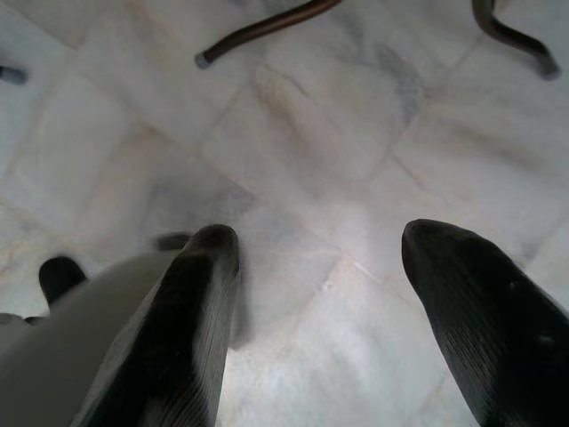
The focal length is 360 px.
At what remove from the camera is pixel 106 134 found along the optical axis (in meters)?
0.631

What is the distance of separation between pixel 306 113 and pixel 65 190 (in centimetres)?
45.0

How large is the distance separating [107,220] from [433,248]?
65.1 centimetres

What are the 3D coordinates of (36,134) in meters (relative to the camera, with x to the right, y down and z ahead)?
(-0.439, -0.132, 0.627)

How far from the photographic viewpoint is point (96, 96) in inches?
24.80

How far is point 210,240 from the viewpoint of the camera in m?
0.086

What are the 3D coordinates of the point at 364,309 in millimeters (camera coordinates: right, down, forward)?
(144, 180, 647)

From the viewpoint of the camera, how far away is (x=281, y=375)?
25.10 inches

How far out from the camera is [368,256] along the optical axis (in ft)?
2.130

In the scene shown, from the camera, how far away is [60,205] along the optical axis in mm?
629

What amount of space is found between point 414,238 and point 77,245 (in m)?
0.672

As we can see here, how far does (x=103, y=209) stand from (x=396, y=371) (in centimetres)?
60.1

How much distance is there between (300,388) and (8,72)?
0.750m

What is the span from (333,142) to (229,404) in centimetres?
50.2

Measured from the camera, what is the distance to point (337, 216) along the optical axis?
0.647m

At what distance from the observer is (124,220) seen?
2.075 ft

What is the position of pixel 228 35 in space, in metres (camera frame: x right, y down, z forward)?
(-0.093, -0.289, 0.590)

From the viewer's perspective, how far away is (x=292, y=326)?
641mm
